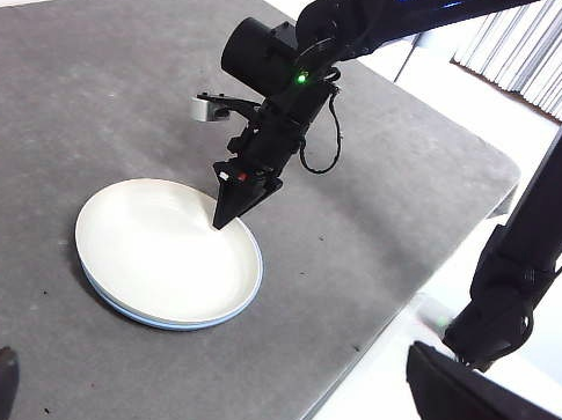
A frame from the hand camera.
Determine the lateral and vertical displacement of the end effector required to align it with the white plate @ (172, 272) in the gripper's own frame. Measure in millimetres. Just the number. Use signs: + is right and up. -47, -166
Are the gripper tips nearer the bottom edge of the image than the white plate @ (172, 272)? Yes
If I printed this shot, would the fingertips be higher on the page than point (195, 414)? Yes
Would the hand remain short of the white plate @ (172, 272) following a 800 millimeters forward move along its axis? No
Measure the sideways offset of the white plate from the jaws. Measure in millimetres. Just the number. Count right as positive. -47
